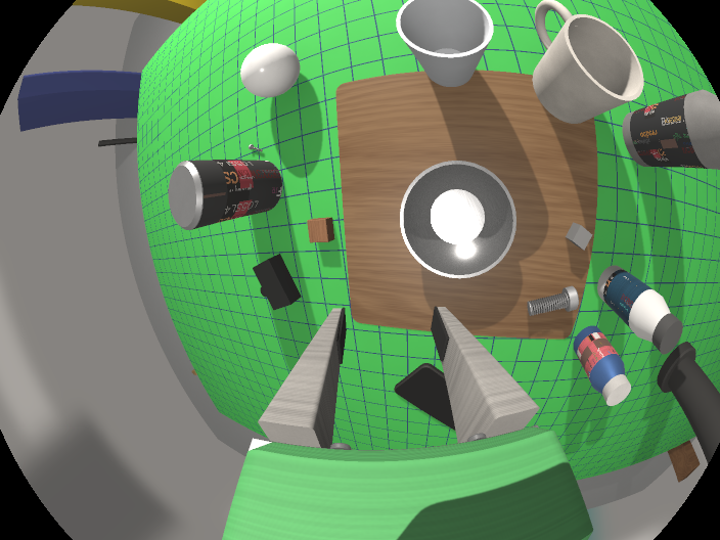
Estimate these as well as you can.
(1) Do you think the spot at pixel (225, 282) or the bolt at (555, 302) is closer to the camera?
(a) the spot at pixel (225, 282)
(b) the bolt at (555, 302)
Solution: b
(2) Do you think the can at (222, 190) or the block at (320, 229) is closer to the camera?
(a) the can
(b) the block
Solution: a
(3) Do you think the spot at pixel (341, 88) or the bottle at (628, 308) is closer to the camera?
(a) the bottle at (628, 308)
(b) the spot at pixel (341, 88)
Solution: a
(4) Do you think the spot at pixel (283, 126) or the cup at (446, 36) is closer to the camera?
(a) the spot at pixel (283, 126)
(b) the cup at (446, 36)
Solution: b
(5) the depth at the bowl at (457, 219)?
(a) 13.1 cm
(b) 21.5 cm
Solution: b
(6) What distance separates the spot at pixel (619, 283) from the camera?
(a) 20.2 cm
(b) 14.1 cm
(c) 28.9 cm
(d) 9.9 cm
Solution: b
